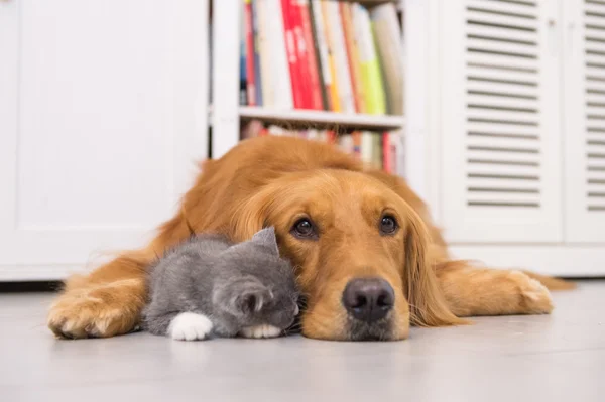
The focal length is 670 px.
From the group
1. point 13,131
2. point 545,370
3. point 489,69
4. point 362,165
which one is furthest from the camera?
point 489,69

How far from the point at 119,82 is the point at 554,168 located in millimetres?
2176

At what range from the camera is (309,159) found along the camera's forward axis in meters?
2.03

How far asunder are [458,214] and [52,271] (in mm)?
1847

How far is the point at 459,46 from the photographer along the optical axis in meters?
3.23

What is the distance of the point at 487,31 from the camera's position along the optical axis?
3295 millimetres

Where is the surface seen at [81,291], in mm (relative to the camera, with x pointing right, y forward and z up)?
(-498, 1508, -204)

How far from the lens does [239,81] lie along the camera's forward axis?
289 centimetres

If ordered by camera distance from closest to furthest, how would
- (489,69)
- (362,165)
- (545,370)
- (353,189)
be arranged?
1. (545,370)
2. (353,189)
3. (362,165)
4. (489,69)

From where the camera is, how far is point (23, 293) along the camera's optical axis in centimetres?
280

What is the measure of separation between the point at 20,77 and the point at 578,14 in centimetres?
272

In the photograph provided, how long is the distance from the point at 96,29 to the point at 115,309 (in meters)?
1.73

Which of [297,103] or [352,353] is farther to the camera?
[297,103]

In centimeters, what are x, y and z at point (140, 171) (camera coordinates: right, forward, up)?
(-69, 284, 12)

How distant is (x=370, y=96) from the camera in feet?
10.2

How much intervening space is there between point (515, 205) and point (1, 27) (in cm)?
249

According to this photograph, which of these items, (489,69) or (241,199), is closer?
(241,199)

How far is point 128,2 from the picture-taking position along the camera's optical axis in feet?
9.28

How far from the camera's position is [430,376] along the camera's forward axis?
3.32ft

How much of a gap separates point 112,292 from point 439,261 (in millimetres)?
1034

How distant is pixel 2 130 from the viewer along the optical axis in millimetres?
2727

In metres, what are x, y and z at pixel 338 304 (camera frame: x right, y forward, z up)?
(0.07, 1.35, -0.21)
